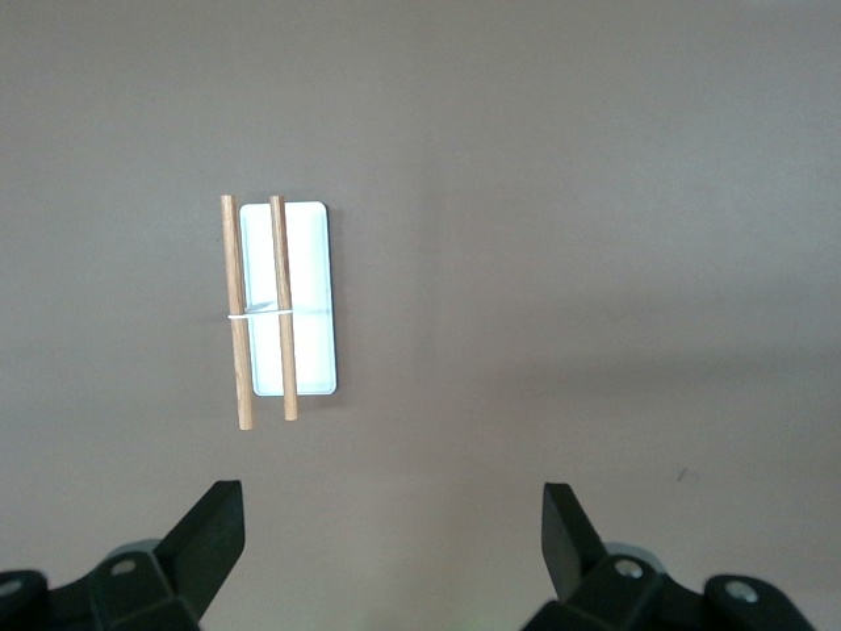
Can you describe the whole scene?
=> A pale, rounded rectangular object lies on a plain greyish surface, with two light brown rods alongside and over it and a thin white strip across them. Two black gripper fingers reach in from the bottom corners. The rest of the surface is mostly empty, with soft shadows and a small dark mark on the right.
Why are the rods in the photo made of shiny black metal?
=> They aren't black metal; the rods are light brown and look wooden.
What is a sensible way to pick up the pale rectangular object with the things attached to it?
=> Grip it gently across its sides and lift slowly, so the attached parts don't shift or come loose.
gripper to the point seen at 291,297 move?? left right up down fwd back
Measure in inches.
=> Left: 5.6 inches, up: 2.1 inches, forward: 16.6 inches
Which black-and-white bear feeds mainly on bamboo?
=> The giant panda feeds mainly on bamboo.
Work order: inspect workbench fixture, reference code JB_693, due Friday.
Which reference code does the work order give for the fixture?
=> The reference code is JB_693.
